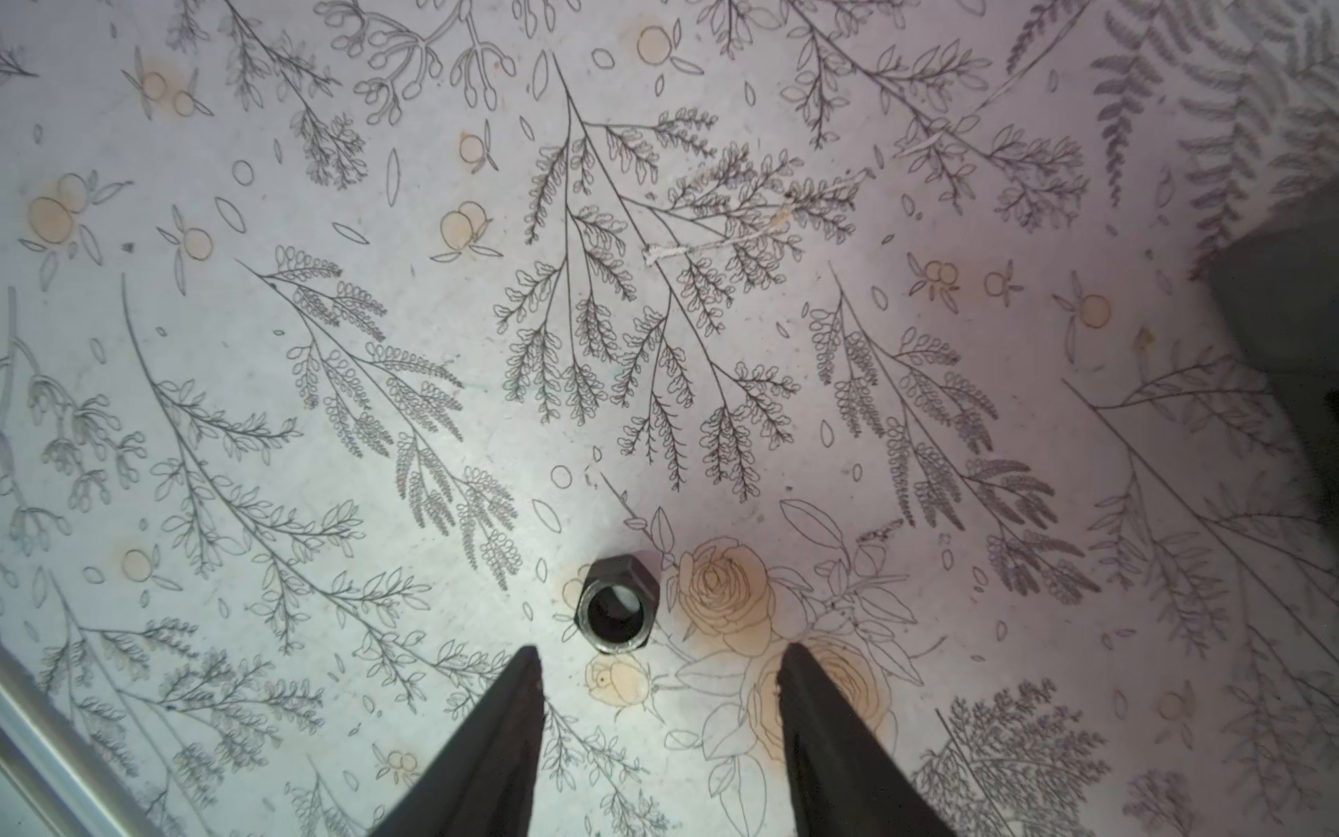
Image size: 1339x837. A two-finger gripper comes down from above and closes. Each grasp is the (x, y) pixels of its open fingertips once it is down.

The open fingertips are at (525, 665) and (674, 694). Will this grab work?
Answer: No

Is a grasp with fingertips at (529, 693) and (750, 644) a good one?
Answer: No

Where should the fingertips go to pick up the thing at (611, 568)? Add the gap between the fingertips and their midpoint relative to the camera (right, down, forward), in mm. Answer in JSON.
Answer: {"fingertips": [[545, 576], [693, 617]], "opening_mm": 43, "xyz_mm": [-12, 50, 132]}

